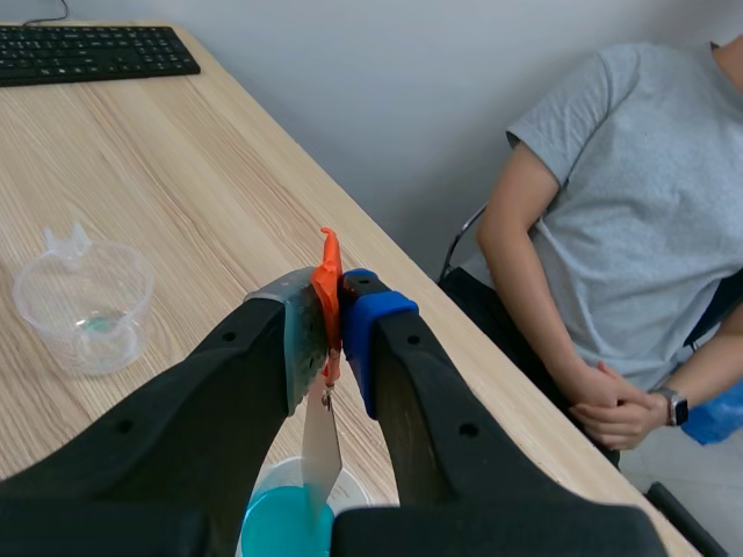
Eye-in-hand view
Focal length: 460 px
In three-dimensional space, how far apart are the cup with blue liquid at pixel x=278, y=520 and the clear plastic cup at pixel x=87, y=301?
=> 26.7 centimetres
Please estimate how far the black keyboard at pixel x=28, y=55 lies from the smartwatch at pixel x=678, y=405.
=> 109.3 centimetres
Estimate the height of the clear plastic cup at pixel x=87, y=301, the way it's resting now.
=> 9.2 centimetres
